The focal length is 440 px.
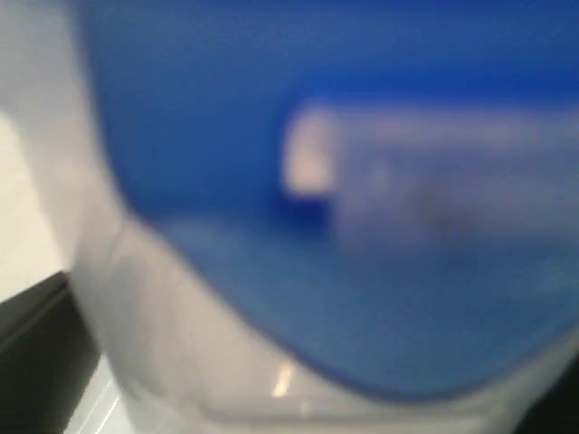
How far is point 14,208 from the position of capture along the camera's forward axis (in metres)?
0.282
